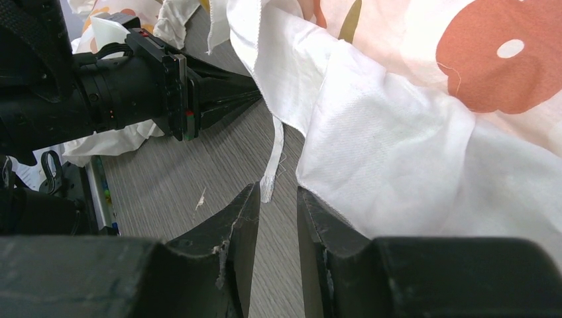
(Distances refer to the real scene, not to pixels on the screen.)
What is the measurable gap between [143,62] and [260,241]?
179 millimetres

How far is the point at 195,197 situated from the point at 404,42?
8.97 inches

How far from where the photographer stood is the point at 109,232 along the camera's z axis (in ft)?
1.023

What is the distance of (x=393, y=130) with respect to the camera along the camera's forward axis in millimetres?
128

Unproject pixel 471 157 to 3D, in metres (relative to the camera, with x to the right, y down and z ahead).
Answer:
(0.072, -0.001, 0.108)

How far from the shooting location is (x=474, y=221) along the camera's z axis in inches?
4.24

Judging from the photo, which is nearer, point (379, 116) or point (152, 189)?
point (379, 116)

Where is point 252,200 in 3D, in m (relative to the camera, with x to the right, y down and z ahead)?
(-0.013, 0.017, 0.121)

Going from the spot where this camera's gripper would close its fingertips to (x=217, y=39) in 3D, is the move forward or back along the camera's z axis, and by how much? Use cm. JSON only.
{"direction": "forward", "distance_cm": 4.1}

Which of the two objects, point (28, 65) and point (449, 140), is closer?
point (449, 140)

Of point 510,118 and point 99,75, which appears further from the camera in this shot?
point 99,75

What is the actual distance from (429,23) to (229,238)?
0.449 feet

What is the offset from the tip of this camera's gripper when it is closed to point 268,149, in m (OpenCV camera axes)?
(-0.011, -0.027, 0.127)

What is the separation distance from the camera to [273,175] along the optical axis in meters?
0.262

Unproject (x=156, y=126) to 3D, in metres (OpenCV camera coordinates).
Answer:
(-0.144, -0.038, 0.324)

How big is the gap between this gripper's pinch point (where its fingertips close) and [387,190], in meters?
0.055

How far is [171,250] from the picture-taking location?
0.042 meters

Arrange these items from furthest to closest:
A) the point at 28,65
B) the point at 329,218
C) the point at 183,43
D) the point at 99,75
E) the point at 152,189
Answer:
the point at 183,43 > the point at 152,189 > the point at 99,75 > the point at 28,65 > the point at 329,218

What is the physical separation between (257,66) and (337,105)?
6.6cm

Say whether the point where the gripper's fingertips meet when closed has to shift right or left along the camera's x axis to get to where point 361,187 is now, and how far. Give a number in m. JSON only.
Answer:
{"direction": "right", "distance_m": 0.039}

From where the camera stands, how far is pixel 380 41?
15.5 cm

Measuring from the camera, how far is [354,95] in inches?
5.33

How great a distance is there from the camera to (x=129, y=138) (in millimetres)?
342

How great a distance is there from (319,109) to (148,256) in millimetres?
119

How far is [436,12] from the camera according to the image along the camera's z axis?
137 mm

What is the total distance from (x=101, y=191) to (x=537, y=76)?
0.401 meters

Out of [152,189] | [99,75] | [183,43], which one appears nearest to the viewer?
[99,75]
